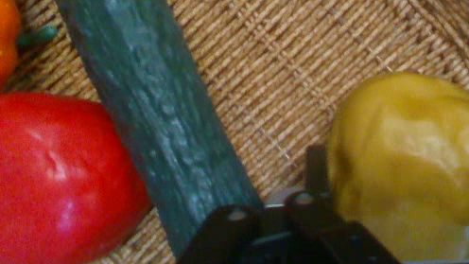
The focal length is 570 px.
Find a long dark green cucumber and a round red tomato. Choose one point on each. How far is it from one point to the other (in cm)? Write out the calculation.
Long dark green cucumber: at (123, 65), depth ~ 20.4 cm
Round red tomato: at (61, 184), depth ~ 20.0 cm
Difference across the image ~ 4.6 cm
Depth difference = 20.4 - 20.0 = 0.4 cm
Distance = sqrt(difference across the image**2 + depth difference**2) = sqrt(4.6**2 + 0.4**2) = 4.6 cm
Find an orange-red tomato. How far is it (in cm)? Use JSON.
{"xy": [8, 42], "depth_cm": 22.3}
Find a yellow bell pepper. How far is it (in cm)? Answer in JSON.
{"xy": [410, 160], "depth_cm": 16.9}
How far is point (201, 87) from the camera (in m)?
0.215
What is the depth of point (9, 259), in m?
0.201
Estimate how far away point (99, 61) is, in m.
0.208
